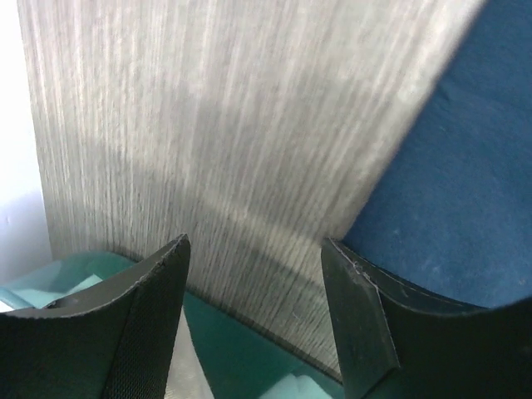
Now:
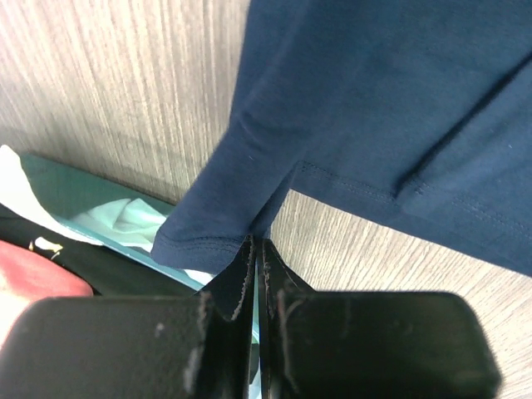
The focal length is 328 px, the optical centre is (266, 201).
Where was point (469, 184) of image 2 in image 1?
out of view
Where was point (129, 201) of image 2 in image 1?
[297, 383]
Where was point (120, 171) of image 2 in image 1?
[269, 318]
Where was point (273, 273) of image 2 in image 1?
on the gripper
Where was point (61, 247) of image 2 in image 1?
out of view
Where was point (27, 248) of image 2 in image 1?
out of view
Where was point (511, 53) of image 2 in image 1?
out of view
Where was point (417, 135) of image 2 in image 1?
out of view
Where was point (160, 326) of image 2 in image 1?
on the gripper
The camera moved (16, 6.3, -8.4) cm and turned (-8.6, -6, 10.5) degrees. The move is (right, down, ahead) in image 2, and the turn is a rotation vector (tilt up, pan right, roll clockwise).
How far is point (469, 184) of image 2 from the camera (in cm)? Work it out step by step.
In image 1: out of view, so can't triangulate
Depth by eye ≈ 16.5 cm
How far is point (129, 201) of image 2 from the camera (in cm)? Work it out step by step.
In image 1: (297, 383)
Lens distortion: small
Without the rotation = (297, 383) rotated by (8.6, 6, -10.5) degrees = (356, 315)
Disparity in x = 356 − 129 = 227 px
Pixels from centre = 356 − 266 = 90 px
Depth = (focal length × move right − pixels from centre × move ahead) / disparity = (328 × 16 − 90 × (-8.4)) / 227 = (5248 − (-756)) / 227 = 6004 / 227 = 26.4 cm
